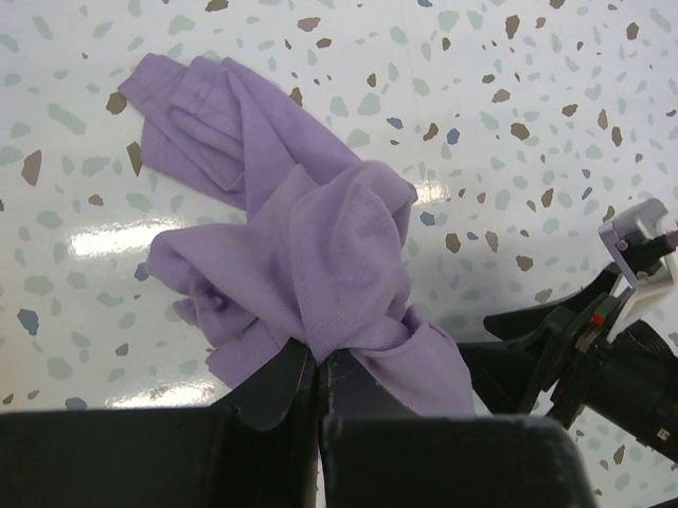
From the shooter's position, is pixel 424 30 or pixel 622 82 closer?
pixel 424 30

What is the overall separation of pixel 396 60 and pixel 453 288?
0.702 ft

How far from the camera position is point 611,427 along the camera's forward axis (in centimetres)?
41.8

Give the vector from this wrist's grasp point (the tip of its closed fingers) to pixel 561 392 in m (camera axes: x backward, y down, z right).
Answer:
(-0.113, 0.062, 0.146)

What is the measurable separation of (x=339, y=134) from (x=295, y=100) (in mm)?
48

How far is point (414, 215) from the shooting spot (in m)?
0.375

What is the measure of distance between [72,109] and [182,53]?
0.315 ft

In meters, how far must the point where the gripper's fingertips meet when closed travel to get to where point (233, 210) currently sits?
0.221

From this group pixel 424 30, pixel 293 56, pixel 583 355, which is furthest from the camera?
pixel 424 30

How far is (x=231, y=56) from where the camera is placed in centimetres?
34.2

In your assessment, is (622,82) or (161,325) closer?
(161,325)

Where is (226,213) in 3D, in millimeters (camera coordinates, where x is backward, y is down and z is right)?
(-341, -36, -99)

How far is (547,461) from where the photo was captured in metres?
0.031

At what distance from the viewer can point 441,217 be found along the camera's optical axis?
38.0 centimetres

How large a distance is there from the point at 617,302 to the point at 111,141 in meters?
0.379

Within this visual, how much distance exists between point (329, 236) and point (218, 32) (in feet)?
0.946

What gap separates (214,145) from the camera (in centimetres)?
32.5

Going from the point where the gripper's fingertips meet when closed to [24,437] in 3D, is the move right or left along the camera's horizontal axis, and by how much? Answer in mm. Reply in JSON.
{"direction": "left", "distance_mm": 17}

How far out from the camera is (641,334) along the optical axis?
260 mm

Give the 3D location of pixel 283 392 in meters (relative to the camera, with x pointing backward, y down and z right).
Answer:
(-0.082, 0.027, -0.012)

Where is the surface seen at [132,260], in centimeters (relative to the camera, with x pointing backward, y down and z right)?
(-32.6, 0.3, -16.9)

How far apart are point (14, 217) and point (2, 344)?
3.78 inches

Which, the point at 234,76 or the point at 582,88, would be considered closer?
the point at 234,76

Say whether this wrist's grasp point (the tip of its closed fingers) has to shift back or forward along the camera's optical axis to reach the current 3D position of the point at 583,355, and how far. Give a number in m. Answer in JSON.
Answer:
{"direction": "forward", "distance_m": 0.093}

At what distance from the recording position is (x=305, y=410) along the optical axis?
77mm

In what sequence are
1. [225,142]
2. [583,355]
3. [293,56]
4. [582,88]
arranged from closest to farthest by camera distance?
[583,355]
[225,142]
[293,56]
[582,88]

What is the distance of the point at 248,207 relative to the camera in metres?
0.330
